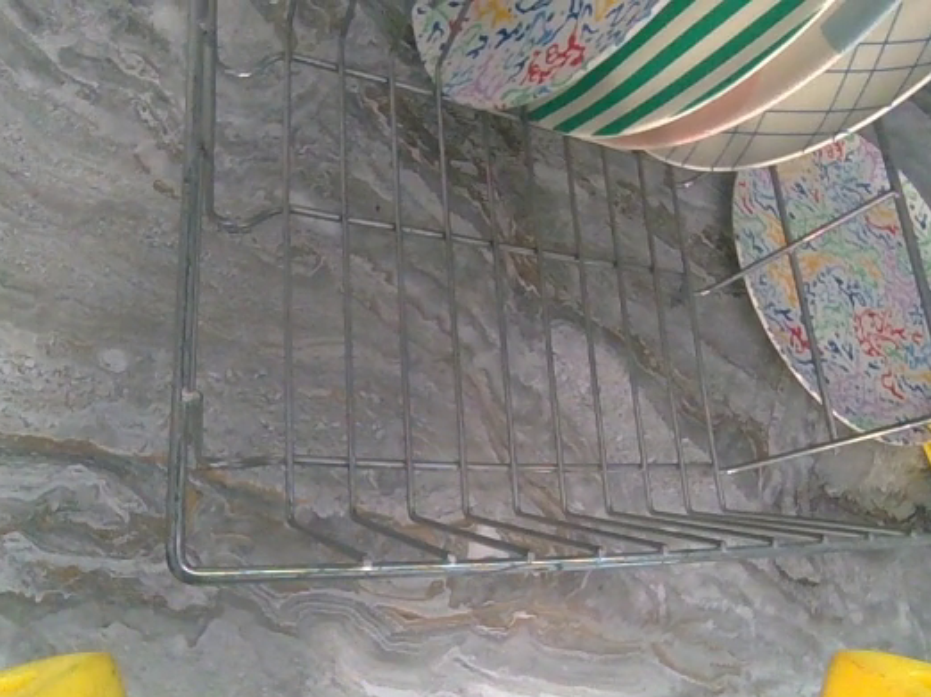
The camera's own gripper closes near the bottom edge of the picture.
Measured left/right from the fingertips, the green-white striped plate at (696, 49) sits 9.7 cm to the right.
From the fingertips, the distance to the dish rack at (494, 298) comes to 29.4 cm.
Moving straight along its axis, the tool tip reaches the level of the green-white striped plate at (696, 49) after 27.4 cm.
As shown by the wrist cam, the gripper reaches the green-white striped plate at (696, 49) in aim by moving up.
